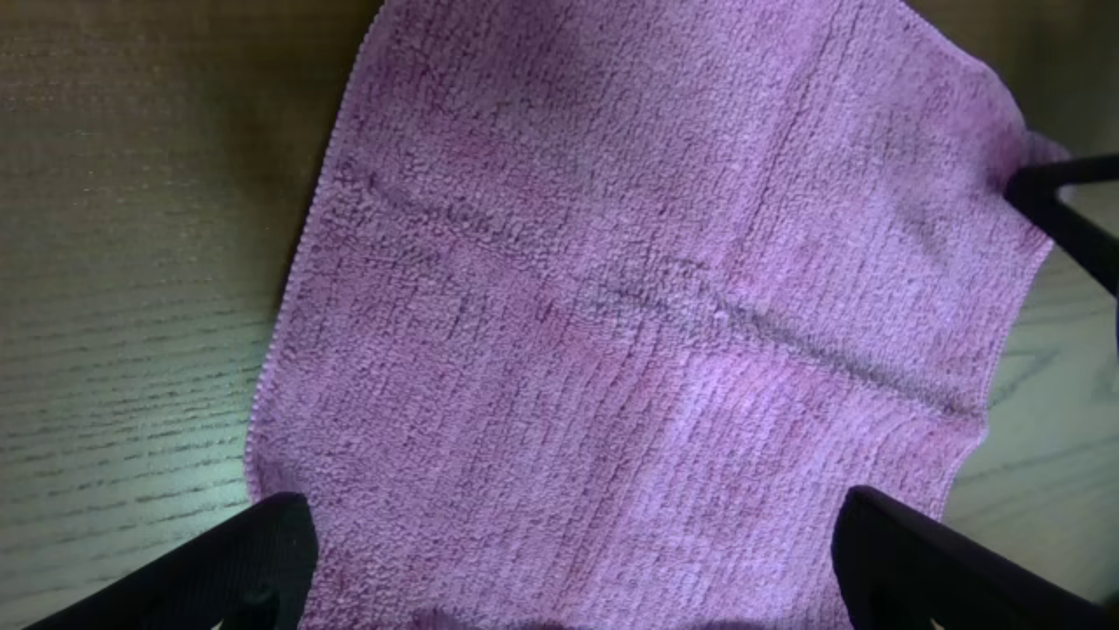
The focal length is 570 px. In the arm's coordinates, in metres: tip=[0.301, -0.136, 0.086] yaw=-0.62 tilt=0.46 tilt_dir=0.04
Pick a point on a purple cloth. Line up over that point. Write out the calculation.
Purple cloth: at (670, 256)
Spot straight below the gripper: (450, 369)
Offset right in the picture ≈ 0.078 m
Offset up in the picture ≈ 0.036 m
Picture right, in the arm's axes = (cos(yaw), sin(yaw)) = (cos(-0.62), sin(-0.62)) = (0.814, -0.581)
Picture up, in the arm's axes = (-sin(yaw), cos(yaw)) = (0.581, 0.814)
Move = offset right · picture right + offset up · picture up = 0.078 · (0.814, -0.581) + 0.036 · (0.581, 0.814) = (0.084, -0.016) m
New position = tip + move = (0.301, -0.136) + (0.084, -0.016) = (0.385, -0.152) m
Distance to move = √(0.084² + (-0.016)²) = 0.086 m
Lined up already (within 0.02 m)? 0.086 ≥ 0.02, so no
